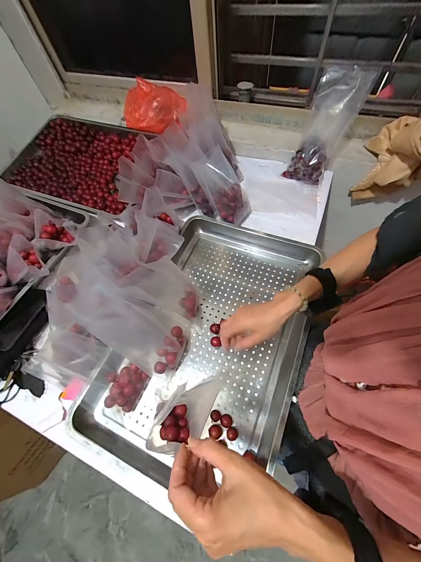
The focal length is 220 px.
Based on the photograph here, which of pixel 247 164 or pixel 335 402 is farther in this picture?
pixel 247 164

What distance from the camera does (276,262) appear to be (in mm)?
620

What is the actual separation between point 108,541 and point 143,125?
5.837 ft

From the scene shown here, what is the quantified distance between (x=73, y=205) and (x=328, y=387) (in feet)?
2.801

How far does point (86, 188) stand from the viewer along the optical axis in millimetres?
804

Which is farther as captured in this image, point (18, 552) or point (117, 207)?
point (18, 552)

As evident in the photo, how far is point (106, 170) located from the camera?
0.828 metres

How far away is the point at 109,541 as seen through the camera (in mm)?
1009

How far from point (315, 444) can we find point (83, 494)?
1374 millimetres

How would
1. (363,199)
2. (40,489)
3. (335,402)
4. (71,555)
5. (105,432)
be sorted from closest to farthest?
1. (335,402)
2. (105,432)
3. (363,199)
4. (71,555)
5. (40,489)

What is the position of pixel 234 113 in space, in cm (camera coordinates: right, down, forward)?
(9.2, -63.5, 84.5)

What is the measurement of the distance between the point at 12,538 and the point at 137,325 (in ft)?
4.926

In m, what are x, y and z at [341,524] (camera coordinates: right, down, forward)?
(0.129, 0.239, 0.218)

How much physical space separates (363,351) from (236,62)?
3.519 ft

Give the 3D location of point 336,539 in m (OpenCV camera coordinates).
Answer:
(0.110, 0.226, 0.195)

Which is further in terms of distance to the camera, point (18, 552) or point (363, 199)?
point (18, 552)

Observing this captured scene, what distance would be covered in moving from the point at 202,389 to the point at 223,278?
0.911 ft

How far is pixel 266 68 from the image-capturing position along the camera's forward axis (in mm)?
891

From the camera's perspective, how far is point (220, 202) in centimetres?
61.8

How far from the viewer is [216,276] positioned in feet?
2.001

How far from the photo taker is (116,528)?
3.384ft

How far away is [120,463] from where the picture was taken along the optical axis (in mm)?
401

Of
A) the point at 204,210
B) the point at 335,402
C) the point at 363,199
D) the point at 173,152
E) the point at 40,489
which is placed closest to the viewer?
the point at 335,402
